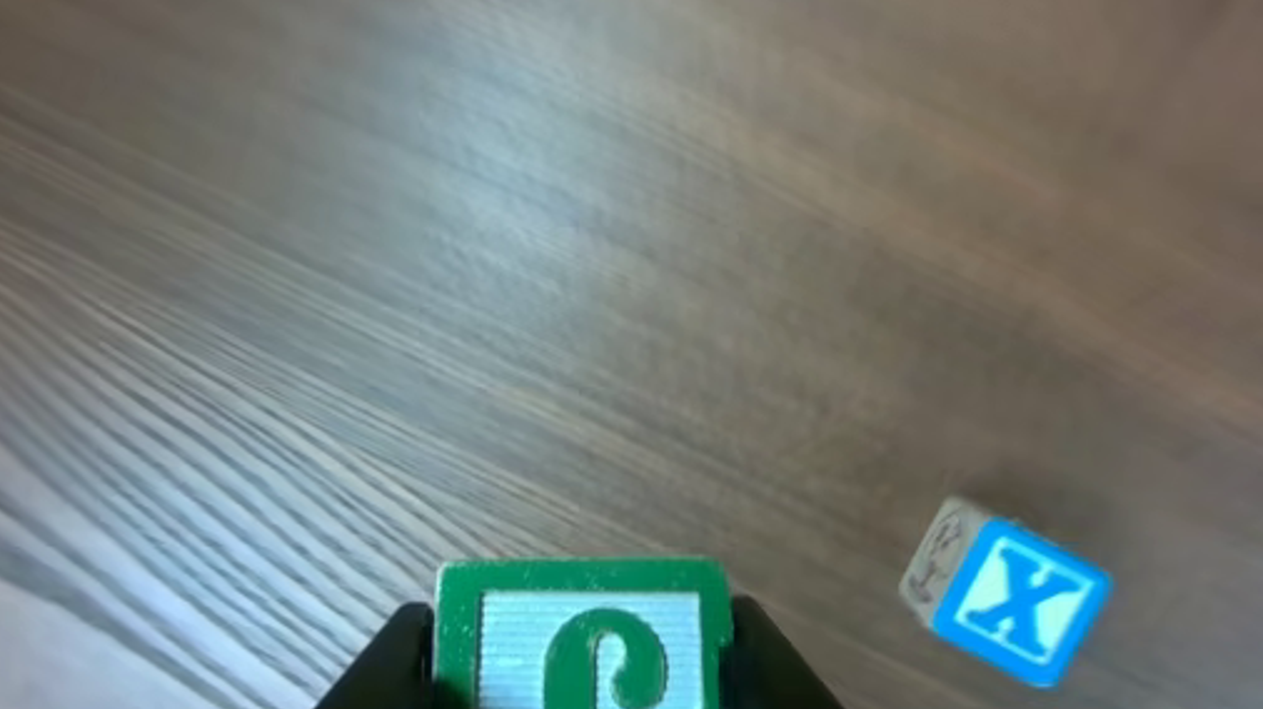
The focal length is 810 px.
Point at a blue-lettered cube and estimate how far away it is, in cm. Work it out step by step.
Position in the image: (1004, 592)
Opposite edges: (971, 653), (1032, 536)
Apparent size = √((1032 - 971)² + (653 - 536)²) = 132 px
True size ≈ 2.9 cm
Depth = focal length × true size / apparent size = 810 × 2.9 / 132 = 17.8 cm
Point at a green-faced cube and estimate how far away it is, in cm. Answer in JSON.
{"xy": [582, 642], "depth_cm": 8.6}
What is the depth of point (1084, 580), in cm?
17.3
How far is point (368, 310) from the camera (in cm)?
23.3
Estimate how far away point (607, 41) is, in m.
0.22
